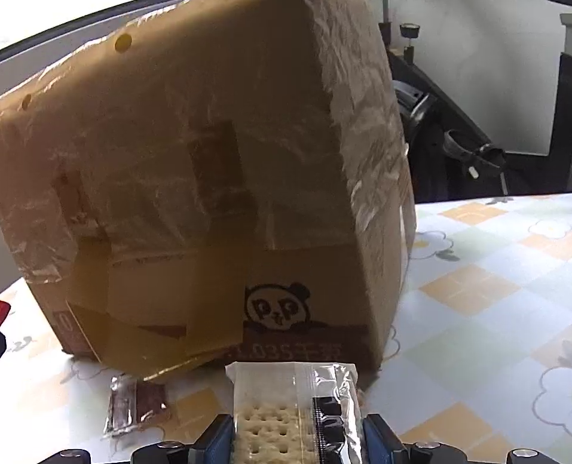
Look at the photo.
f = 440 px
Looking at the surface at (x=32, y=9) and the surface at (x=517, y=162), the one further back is the surface at (x=32, y=9).
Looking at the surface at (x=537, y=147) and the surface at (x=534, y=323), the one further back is the surface at (x=537, y=147).
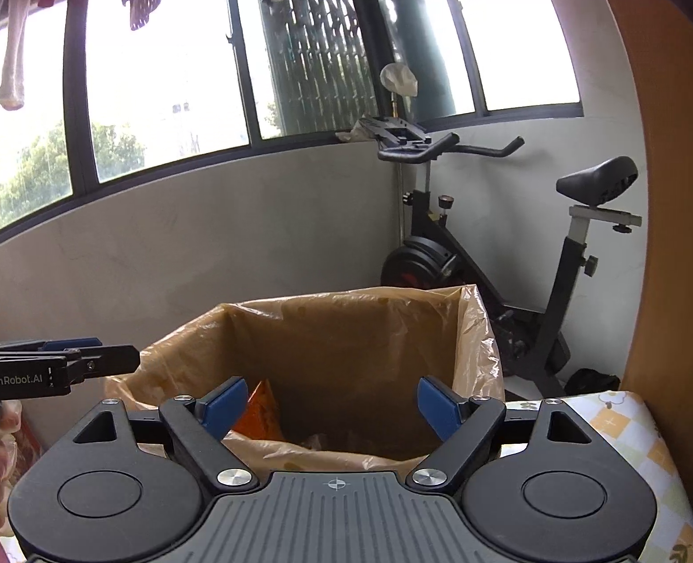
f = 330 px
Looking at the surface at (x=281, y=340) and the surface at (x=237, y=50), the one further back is the surface at (x=237, y=50).
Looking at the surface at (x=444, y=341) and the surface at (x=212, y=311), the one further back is the surface at (x=212, y=311).
